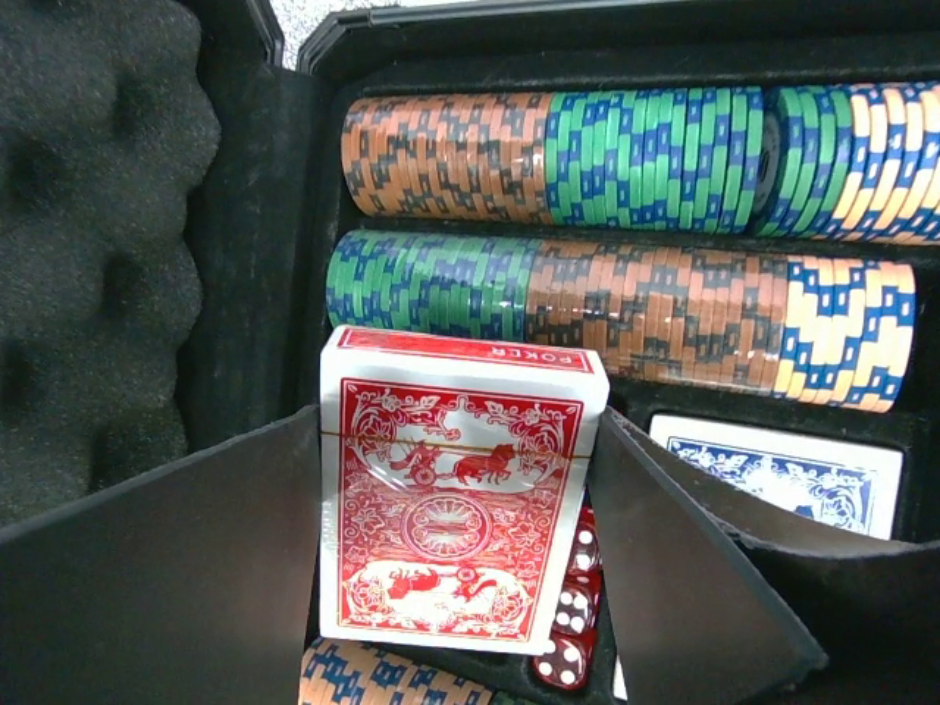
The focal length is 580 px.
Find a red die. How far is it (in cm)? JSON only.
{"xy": [563, 667], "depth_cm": 18.4}
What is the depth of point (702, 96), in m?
0.153
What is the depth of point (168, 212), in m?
0.164
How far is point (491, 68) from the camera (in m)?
0.178
